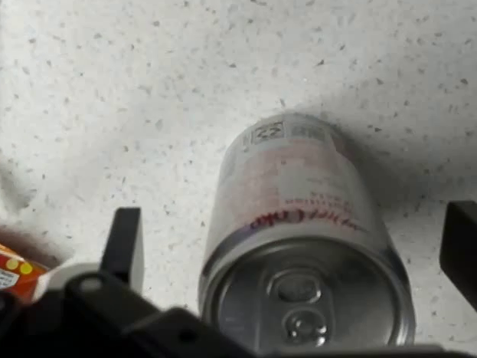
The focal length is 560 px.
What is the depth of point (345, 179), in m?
0.168
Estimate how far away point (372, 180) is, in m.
0.227
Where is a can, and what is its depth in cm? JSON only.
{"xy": [298, 200], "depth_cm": 14.6}
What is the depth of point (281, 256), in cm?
13.6
